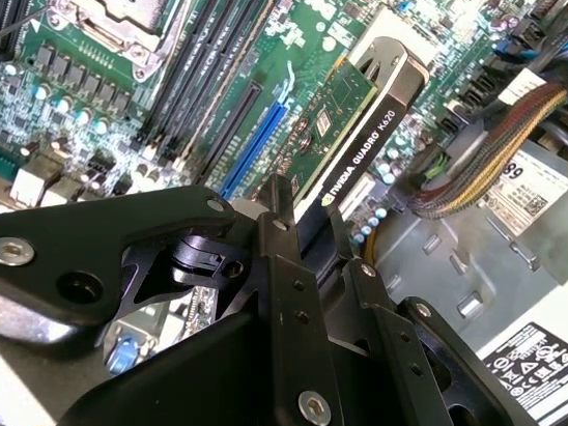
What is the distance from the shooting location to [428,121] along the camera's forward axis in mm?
289

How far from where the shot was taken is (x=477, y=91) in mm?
279

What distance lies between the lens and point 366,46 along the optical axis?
0.264m

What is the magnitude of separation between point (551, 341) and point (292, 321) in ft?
0.568

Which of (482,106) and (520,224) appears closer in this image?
(520,224)

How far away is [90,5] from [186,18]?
5.6cm

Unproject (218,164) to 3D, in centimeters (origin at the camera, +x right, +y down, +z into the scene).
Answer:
(-4.8, -3.5, 29.8)

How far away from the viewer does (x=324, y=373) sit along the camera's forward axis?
0.236 feet

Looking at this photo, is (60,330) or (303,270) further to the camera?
(303,270)

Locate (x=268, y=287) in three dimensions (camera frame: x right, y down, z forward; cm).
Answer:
(-0.3, 1.6, 8.8)

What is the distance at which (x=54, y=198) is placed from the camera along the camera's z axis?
11.03 inches

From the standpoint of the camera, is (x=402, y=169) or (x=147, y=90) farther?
(x=402, y=169)

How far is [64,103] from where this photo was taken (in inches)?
10.60

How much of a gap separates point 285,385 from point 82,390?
3.1 cm

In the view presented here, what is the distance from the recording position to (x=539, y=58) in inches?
8.75

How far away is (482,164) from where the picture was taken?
221 mm

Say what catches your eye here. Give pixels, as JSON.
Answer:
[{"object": "gpu", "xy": [341, 133]}]

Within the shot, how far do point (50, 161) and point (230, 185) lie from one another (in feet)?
0.426
